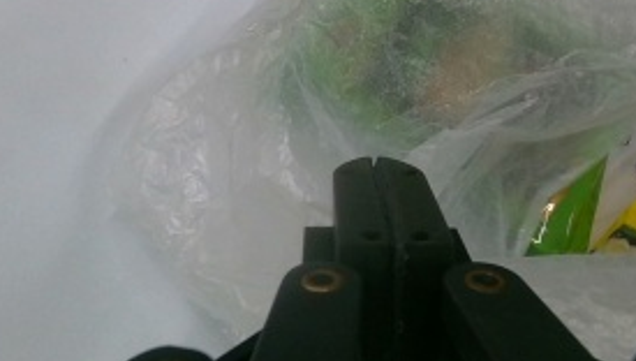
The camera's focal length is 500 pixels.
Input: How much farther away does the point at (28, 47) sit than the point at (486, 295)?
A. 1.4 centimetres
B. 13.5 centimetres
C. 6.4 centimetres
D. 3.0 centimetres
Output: B
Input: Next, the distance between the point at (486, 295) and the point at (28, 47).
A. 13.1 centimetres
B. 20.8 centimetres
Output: B
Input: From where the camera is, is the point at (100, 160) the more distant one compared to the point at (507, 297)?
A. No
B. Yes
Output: B
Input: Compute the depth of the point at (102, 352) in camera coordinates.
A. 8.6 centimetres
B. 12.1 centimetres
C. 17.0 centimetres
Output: C
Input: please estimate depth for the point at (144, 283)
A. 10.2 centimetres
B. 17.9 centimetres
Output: B
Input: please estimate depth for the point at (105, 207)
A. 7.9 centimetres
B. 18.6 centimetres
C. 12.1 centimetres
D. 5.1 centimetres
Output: B
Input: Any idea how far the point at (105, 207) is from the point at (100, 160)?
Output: 1.9 centimetres
